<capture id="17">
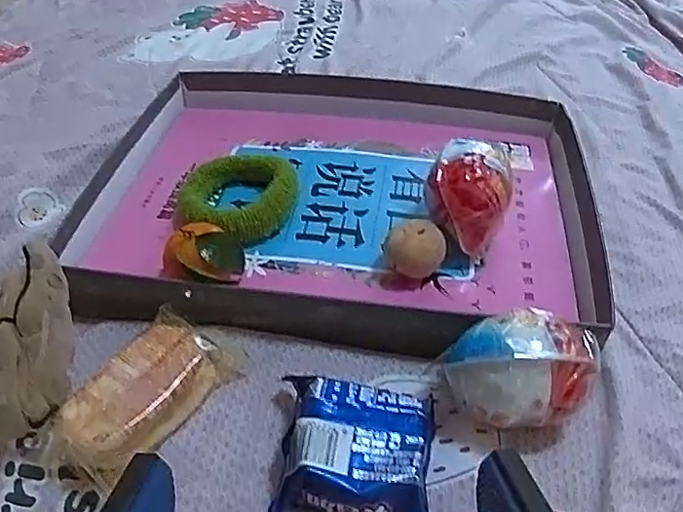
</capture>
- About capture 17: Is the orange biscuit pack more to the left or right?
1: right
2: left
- 2: left
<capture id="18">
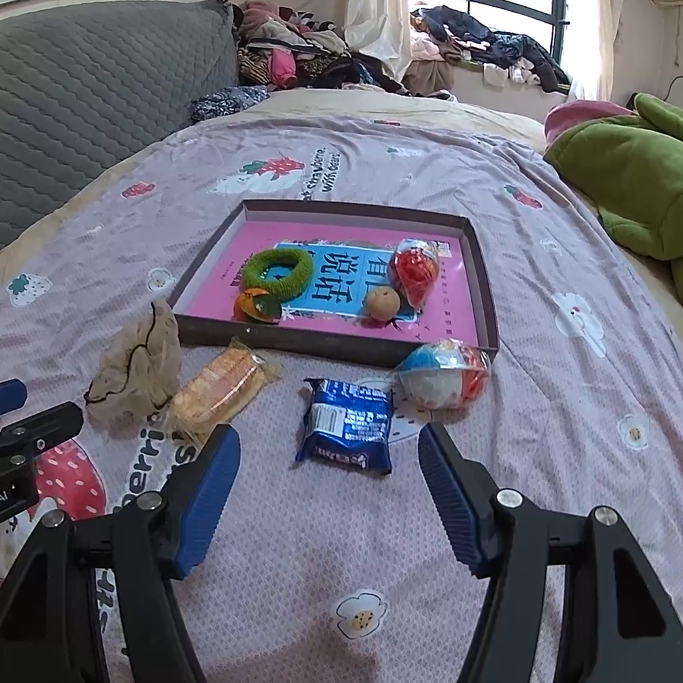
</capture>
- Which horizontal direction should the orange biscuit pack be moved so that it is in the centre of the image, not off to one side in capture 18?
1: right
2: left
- 1: right
